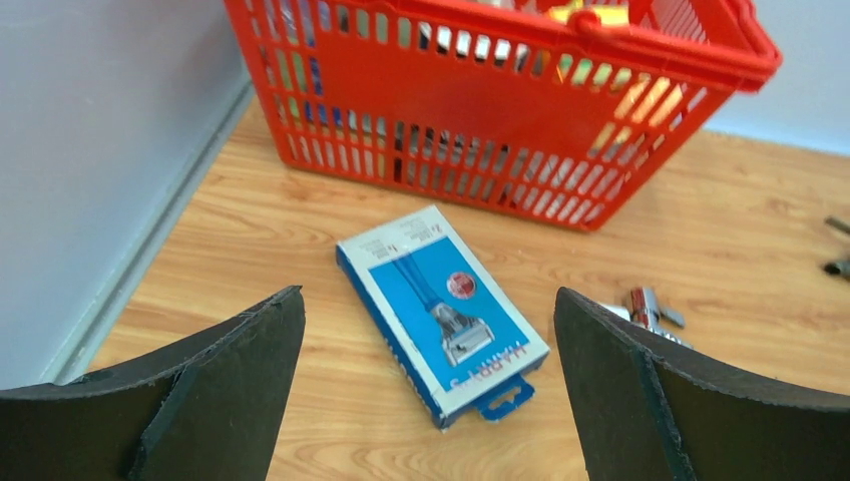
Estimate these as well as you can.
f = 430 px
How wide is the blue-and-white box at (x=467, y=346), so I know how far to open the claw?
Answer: 11.5 cm.
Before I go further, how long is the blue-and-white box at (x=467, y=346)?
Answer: 20.7 cm.
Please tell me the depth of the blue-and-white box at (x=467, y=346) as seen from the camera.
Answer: 36.7 cm.
